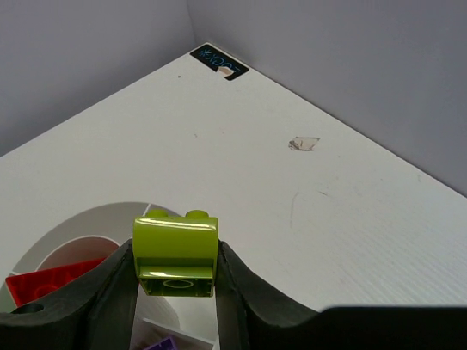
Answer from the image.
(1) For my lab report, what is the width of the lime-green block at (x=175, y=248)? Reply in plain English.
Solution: Around 3.1 centimetres, I'd say.
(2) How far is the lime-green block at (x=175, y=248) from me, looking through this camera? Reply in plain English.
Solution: Roughly 12.4 centimetres.
